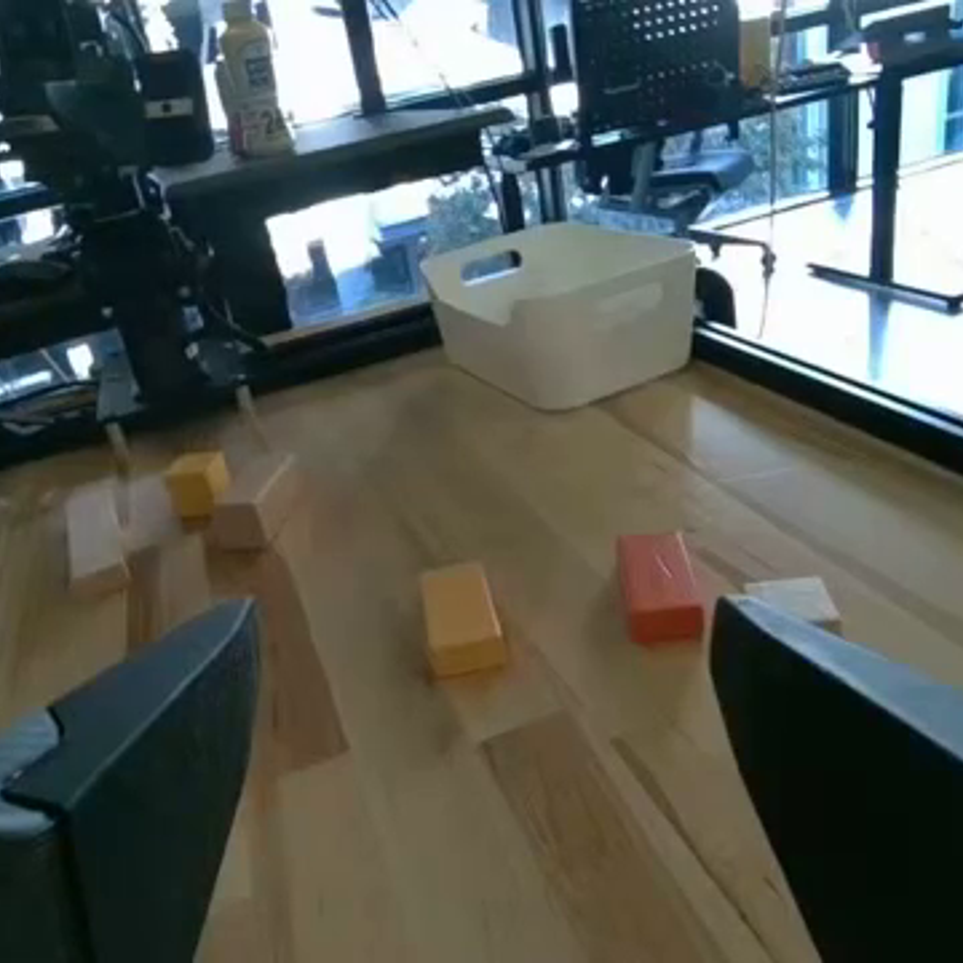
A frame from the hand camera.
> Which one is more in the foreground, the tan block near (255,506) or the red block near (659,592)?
The red block.
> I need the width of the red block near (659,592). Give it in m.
Approx. 0.029 metres.
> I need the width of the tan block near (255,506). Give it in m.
Approx. 0.037 metres.
